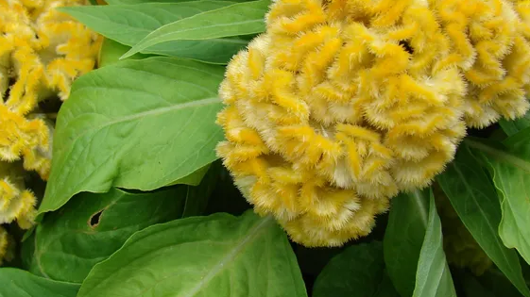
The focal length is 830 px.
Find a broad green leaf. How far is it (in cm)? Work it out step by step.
Position in the image: (154, 21)
Endpoints: (63, 9), (247, 43)
Span in the image = √((247 - 63)² + (43 - 9)²) = 187 px
Actual span ≈ 5.4 cm
Depth = focal length · actual span / span in the image = 830 · 5.4 / 187 = 24.0 cm
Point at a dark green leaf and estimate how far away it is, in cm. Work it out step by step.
Position in the image: (134, 128)
Endpoints: (49, 177), (223, 74)
Span in the image = √((223 - 49)² + (177 - 74)²) = 202 px
Actual span ≈ 5.5 cm
Depth = focal length · actual span / span in the image = 830 · 5.5 / 202 = 22.6 cm
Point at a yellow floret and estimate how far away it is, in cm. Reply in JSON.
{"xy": [382, 21], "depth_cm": 19.4}
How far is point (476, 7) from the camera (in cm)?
19.4
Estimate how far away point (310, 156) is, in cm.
19.0
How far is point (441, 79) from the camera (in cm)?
19.0
